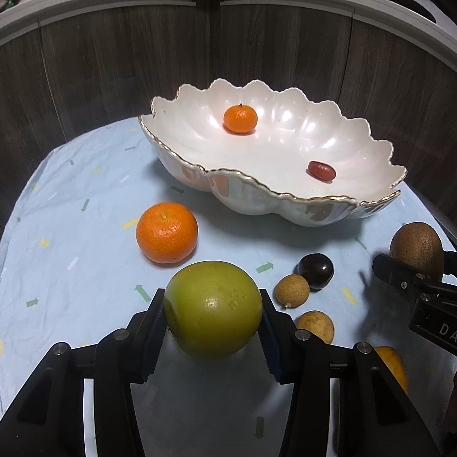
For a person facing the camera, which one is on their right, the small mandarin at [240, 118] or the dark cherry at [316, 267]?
The small mandarin
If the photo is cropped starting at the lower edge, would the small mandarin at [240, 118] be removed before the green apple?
No
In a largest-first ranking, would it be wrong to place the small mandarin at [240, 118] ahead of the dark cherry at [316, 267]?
No
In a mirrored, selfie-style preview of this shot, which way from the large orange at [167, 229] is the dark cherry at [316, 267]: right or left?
Left
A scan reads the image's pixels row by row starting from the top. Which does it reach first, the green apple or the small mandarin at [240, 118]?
The small mandarin
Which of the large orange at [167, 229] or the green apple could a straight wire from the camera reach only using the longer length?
The large orange
